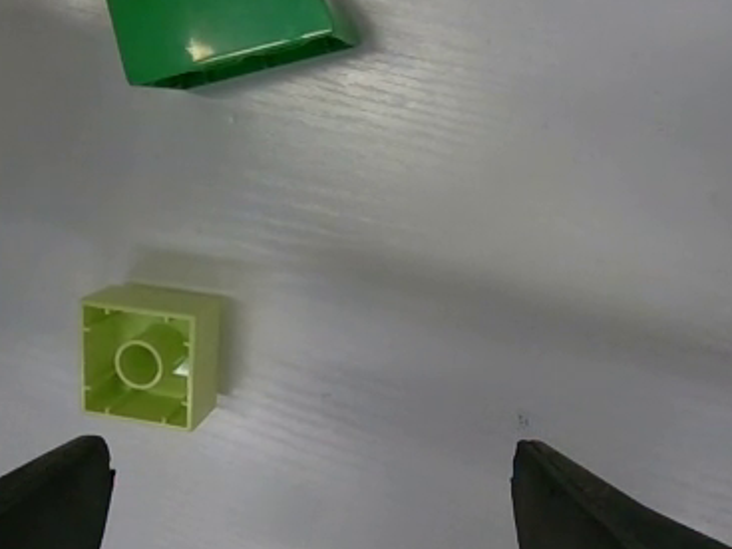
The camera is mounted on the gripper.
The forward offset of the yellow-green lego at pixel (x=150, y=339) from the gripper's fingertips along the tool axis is 5.1 cm.
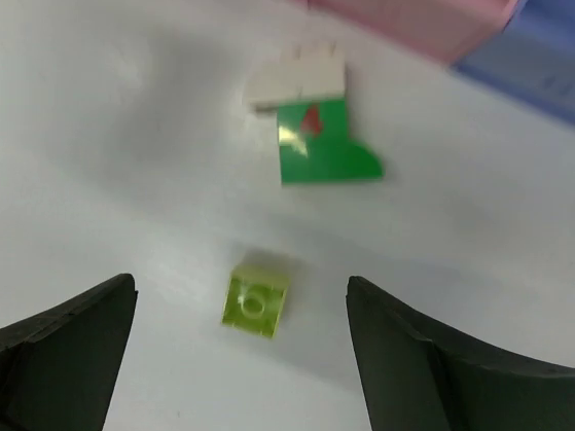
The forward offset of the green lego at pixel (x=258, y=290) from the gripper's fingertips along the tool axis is 3.5 cm.
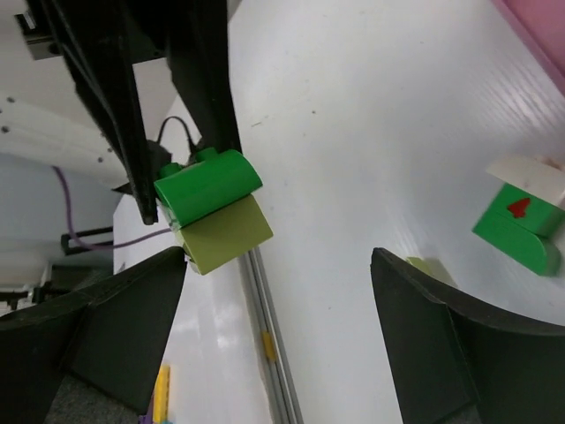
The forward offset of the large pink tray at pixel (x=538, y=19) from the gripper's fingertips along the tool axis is 18.1 cm.
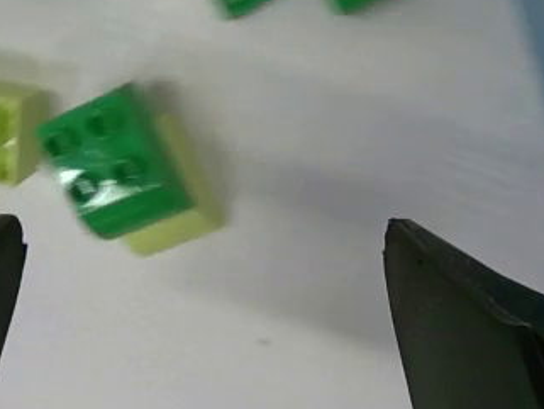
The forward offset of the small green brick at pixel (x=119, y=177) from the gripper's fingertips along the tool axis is 4.5 cm.
